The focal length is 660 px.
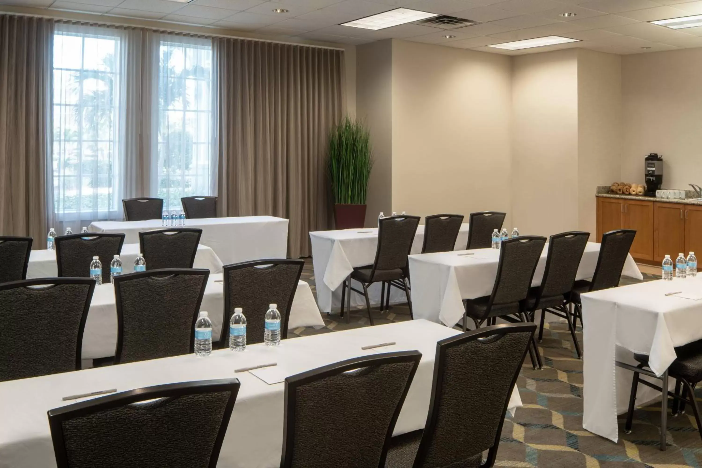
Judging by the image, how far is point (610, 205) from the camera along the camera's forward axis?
10.0 metres

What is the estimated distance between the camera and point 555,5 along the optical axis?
7.08 m

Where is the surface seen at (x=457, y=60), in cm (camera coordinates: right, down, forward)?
(162, -265, 1009)

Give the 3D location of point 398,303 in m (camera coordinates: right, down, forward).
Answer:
(0.50, 0.72, 6.88)

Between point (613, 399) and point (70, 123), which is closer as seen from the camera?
point (613, 399)

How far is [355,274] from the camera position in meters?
6.09

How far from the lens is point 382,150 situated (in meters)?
9.67

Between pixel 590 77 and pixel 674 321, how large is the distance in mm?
7447

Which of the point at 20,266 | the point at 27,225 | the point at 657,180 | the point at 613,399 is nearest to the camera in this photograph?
the point at 613,399

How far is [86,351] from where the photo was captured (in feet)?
11.7

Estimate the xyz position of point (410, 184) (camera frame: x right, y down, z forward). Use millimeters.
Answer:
(883, -731, 9781)

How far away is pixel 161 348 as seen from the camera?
131 inches

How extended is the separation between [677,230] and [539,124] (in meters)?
2.61

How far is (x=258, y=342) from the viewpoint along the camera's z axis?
370cm

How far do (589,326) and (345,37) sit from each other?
6694 mm

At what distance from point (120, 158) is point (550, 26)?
5.56m

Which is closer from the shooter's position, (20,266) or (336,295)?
(20,266)

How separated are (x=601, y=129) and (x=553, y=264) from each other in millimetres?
6112

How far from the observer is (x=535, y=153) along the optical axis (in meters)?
10.5

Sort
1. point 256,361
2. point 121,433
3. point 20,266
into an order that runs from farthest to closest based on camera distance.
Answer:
point 20,266 > point 256,361 > point 121,433

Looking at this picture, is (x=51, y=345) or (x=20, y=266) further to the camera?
(x=20, y=266)

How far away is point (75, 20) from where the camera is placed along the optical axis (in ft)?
25.2

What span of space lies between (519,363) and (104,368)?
1523 mm
